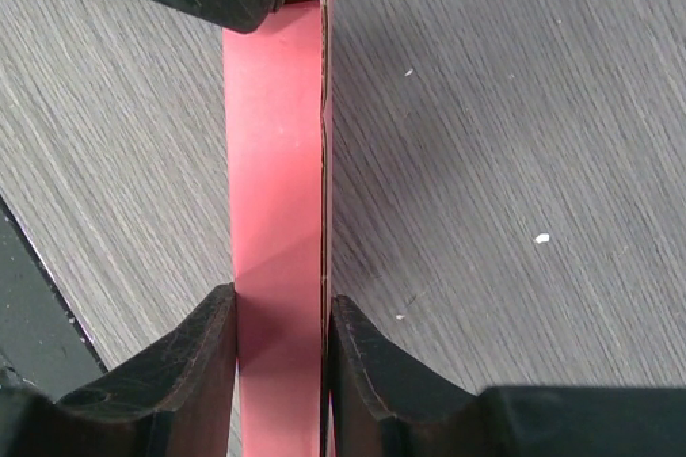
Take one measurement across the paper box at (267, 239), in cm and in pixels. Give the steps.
Actual span ≈ 2.4 cm
Opposite edges: (232, 239), (329, 239)
Apparent span = 329 − 232 = 97 px
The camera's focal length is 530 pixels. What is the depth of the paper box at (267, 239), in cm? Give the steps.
Depth = focal length × actual span ÷ apparent span = 530 × 2.4 ÷ 97 = 13.1 cm
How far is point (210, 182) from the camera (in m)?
0.21
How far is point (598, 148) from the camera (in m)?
0.19
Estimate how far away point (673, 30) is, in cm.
18.0
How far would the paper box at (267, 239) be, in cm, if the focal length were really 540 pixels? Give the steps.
Depth = focal length × actual span ÷ apparent span = 540 × 2.4 ÷ 97 = 13.4 cm
